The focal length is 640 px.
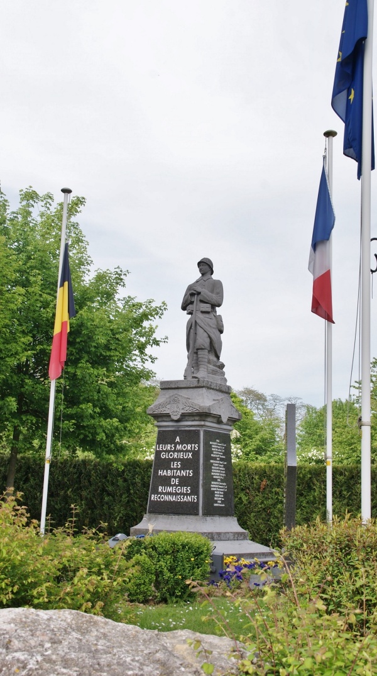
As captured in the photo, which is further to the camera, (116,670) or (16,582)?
(16,582)

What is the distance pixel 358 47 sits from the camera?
805 cm

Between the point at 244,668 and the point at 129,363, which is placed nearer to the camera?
the point at 244,668

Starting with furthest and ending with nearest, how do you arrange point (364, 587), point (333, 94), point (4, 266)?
point (4, 266) > point (333, 94) > point (364, 587)

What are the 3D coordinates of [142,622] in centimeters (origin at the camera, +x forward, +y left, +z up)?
(620, 44, -275)

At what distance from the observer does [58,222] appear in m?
18.3

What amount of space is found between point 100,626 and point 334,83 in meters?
7.29

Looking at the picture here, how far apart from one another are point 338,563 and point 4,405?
38.9 feet

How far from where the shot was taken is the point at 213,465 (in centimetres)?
1068

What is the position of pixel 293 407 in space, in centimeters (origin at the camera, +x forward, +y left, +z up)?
(1012, -165, -110)

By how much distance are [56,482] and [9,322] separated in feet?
15.3

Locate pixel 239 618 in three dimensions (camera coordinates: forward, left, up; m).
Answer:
(6.45, -0.51, -2.82)

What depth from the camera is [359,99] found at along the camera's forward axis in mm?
7977

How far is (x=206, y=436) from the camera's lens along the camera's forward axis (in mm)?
10680

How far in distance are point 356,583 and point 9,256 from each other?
13.7 m

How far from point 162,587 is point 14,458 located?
9.66m

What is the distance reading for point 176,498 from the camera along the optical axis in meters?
10.4

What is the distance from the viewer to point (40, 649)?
10.1ft

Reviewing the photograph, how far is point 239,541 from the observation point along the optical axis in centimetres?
1031

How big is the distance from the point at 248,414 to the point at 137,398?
85.4 feet

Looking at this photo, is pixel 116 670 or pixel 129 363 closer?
pixel 116 670

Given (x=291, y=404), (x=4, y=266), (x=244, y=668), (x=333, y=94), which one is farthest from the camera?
(x=4, y=266)

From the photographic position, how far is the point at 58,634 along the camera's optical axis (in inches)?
127
